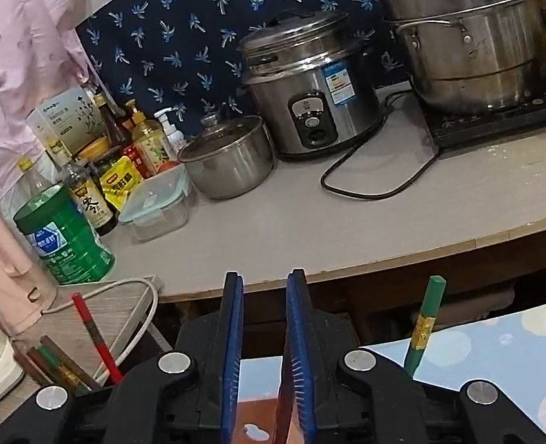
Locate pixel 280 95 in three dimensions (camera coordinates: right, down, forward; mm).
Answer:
(14, -231, 706)

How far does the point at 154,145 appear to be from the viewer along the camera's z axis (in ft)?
3.092

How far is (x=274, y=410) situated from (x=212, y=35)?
3.078 ft

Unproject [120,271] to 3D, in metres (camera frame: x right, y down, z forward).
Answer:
(-0.285, 0.097, 0.709)

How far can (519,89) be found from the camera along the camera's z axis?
528mm

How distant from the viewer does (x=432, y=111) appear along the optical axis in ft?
2.133

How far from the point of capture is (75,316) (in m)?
0.577

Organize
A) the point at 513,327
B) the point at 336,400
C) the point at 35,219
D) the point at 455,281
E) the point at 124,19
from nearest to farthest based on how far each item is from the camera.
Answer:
the point at 336,400 < the point at 513,327 < the point at 455,281 < the point at 35,219 < the point at 124,19

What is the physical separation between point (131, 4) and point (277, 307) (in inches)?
34.54

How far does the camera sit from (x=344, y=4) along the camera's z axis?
82.3 centimetres

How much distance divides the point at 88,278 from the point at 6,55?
60.4 cm

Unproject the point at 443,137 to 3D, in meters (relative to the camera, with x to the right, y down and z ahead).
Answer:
(0.273, -0.130, 0.587)

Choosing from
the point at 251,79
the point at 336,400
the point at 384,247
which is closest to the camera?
the point at 336,400

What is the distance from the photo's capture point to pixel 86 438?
0.211 feet

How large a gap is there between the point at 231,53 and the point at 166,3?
0.222m

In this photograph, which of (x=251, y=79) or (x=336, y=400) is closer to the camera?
(x=336, y=400)

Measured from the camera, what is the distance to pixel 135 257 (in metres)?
0.730

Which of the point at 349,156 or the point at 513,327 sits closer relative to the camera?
the point at 513,327

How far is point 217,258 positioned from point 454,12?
515 millimetres

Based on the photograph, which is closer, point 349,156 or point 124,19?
point 349,156

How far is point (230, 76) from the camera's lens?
3.345 ft

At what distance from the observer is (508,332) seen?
1.117 ft

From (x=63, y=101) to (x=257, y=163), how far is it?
0.617m
